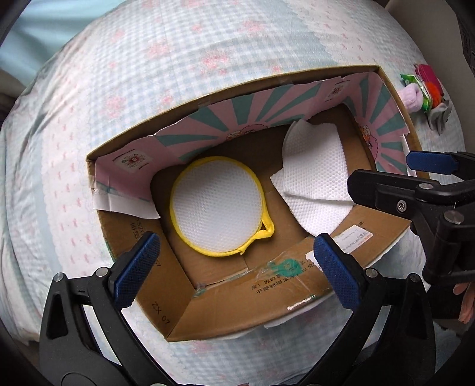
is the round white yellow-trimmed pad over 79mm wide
Yes.
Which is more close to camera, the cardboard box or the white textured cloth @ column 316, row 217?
The cardboard box.
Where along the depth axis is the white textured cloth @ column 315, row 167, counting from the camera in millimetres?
203mm.
